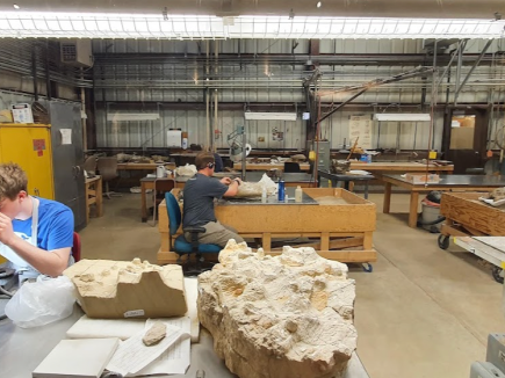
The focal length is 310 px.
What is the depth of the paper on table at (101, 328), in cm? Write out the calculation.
Edges: (71, 326), (143, 328)
Actual size ≈ 25.1 cm
Apparent size = √((143 − 71)² + (328 − 326)²) = 72 px
Distance from the camera = focal length × actual size / apparent size = 310 × 25.1 / 72 = 108.1 cm
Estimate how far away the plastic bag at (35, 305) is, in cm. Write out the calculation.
Edges: (4, 312), (75, 288)
Actual size ≈ 28.0 cm
Apparent size = √((75 − 4)² + (312 − 288)²) = 75 px
Distance from the camera = focal length × actual size / apparent size = 310 × 28.0 / 75 = 115.7 cm
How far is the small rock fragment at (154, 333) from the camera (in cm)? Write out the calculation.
Edges: (144, 345), (165, 324)
Actual size ≈ 9.8 cm
Apparent size = √((165 − 144)² + (345 − 324)²) = 30 px
Distance from the camera = focal length × actual size / apparent size = 310 × 9.8 / 30 = 101.3 cm
